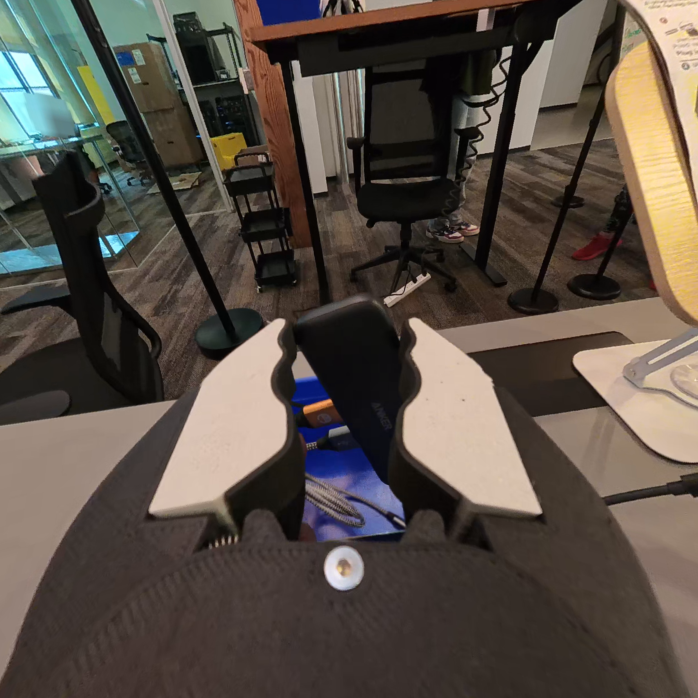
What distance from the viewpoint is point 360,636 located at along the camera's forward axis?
0.042 m

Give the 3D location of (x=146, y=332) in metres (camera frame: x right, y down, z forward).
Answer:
(-0.741, -0.063, 1.153)

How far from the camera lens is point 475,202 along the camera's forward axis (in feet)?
9.887

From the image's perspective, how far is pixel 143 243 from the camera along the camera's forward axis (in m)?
3.117

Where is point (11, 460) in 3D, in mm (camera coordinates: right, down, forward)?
(-519, 171, 482)

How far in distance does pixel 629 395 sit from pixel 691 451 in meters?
0.076

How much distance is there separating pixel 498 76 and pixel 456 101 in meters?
2.178

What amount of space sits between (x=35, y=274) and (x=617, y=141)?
401.4cm

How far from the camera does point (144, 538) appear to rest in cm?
5.6

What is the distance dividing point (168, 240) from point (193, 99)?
133.3cm

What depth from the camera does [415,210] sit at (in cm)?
151.8

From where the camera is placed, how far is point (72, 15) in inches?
154.67

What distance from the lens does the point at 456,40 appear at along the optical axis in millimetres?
1110

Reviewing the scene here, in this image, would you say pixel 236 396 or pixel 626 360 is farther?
pixel 626 360

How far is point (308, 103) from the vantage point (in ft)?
10.022

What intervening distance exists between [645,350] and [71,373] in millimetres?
1324

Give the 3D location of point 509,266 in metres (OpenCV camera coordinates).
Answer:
(1.045, -0.538, 2.061)

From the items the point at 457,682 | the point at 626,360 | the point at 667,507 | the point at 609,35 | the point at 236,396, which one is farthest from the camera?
the point at 609,35

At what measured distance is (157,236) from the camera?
322.5 cm

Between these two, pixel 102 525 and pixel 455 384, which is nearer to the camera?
pixel 102 525

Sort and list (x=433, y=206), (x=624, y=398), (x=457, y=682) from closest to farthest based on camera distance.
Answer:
(x=457, y=682), (x=624, y=398), (x=433, y=206)

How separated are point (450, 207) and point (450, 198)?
43 mm

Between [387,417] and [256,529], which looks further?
[387,417]
